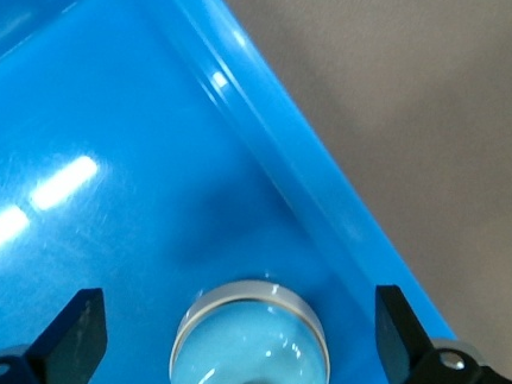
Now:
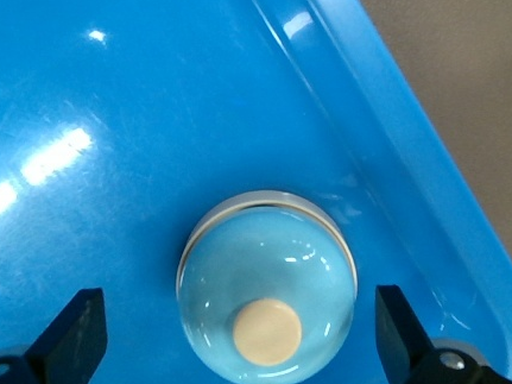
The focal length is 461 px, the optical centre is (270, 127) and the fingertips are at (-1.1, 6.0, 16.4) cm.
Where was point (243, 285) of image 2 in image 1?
[229, 378]
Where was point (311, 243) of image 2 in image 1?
[284, 333]
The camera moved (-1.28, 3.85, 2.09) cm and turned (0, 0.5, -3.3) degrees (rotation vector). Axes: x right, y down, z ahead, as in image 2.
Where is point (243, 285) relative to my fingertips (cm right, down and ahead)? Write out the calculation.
Match in image 1: (229, 378)
Lens distortion: small
With the camera's turn undone = (229, 378) rotated by (0, -0.5, 3.3) degrees = (211, 375)
Parallax in y = 375 - 285 = 90 px
Pixels from centre = 375 - 127 = 248 px
Depth = (focal length * move down - pixels from centre * move ahead) / parallax = (461 * 3.85 - 248 * 2.09) / 90 = (1774.85 - 518.32) / 90 = 1256.53 / 90 = 14.0 cm
Right of the camera = (x - centre x) * depth / focal length = (243 - 270) * 14.0 / 461 = -0.8 cm
Down from the camera = (y - centre y) * depth / focal length = (285 - 127) * 14.0 / 461 = 4.8 cm
From the fingertips = (right, down, depth) - fingertips = (-0.8, 4.8, 14.0) - (-1.1, 6.0, 16.4) = (0.3, -1.2, -2.4) cm
Between the fingers? maybe
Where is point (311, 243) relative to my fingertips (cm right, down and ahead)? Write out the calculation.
Match in image 1: (284, 333)
Lens distortion: small
With the camera's turn undone = (284, 333) rotated by (0, -0.5, 3.3) degrees = (268, 333)
Parallax in y = 333 - 243 = 90 px
Pixels from centre = 333 - 127 = 206 px
Depth = (focal length * move down - pixels from centre * move ahead) / parallax = (461 * 3.85 - 206 * 2.09) / 90 = (1774.85 - 430.54) / 90 = 1344.31 / 90 = 14.9 cm
Right of the camera = (x - centre x) * depth / focal length = (311 - 270) * 14.9 / 461 = 1.3 cm
Down from the camera = (y - centre y) * depth / focal length = (243 - 127) * 14.9 / 461 = 3.7 cm
From the fingertips = (right, down, depth) - fingertips = (1.3, 3.7, 14.9) - (-1.1, 6.0, 16.4) = (2.4, -2.3, -1.5) cm
Between the fingers? no
